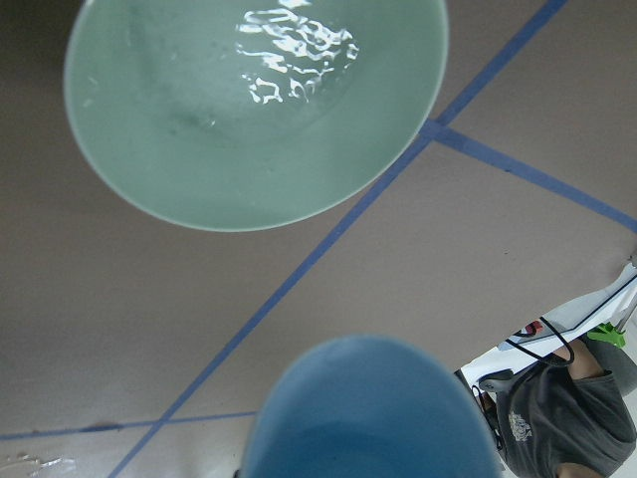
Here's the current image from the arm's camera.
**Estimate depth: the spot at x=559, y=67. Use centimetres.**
23.7 centimeters

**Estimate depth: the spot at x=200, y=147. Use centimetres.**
19.2 centimeters

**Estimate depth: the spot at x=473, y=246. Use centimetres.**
36.8 centimeters

